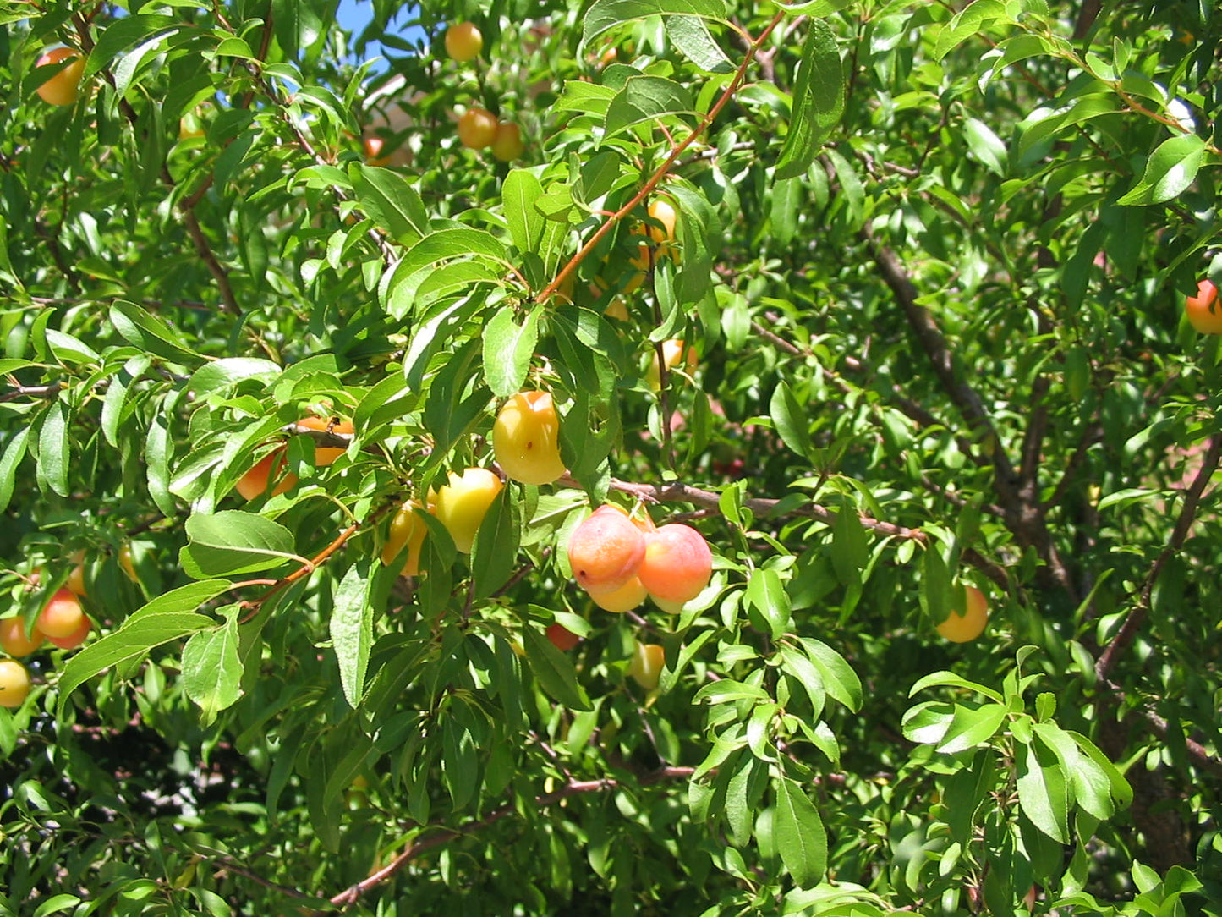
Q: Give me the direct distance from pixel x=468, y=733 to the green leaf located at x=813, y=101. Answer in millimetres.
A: about 387 millimetres
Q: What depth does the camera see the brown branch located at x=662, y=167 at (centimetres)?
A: about 71.6 centimetres
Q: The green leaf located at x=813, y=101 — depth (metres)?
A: about 0.658 metres
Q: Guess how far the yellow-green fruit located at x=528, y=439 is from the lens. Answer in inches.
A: about 29.1 inches
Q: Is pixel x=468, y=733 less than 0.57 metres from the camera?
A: no
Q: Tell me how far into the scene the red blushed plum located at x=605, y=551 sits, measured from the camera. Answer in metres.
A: about 0.775 metres
